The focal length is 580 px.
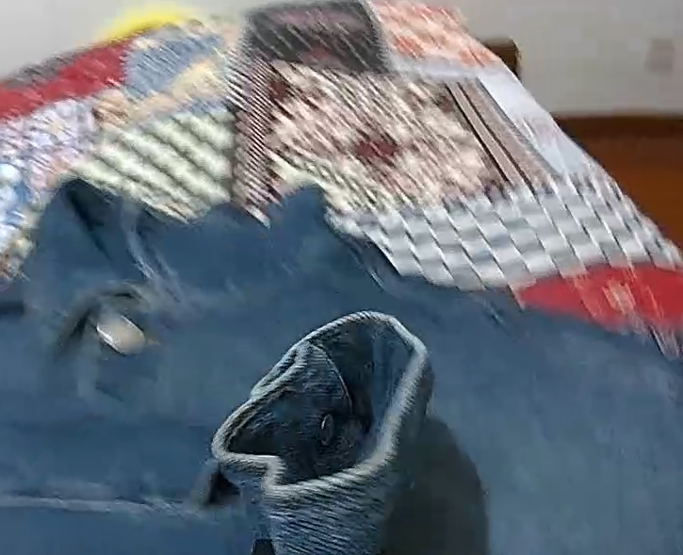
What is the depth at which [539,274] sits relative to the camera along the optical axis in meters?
0.299

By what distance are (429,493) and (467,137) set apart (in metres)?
0.348

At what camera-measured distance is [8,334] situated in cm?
27.9

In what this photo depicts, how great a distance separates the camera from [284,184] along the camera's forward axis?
0.419 meters

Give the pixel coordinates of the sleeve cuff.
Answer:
[335, 447]

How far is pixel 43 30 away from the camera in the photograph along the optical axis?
1.229 metres

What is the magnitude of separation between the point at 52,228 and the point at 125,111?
29.2cm

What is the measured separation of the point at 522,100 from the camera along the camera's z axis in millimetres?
520

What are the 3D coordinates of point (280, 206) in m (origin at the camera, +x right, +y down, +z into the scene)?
(-0.034, -0.041, 0.332)

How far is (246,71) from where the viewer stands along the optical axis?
0.496m

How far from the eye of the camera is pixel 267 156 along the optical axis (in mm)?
439

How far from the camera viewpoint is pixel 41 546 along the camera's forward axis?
0.189 meters

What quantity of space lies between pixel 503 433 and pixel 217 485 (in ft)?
0.355

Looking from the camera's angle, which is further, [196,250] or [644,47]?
[644,47]

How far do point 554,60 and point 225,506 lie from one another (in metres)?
1.467

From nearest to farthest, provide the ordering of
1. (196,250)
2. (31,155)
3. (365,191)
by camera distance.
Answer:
(196,250)
(365,191)
(31,155)

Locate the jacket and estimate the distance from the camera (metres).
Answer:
(42, 550), 0.187 metres

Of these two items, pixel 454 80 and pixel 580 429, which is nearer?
pixel 580 429

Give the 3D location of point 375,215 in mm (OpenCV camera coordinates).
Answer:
(23, -42, 388)
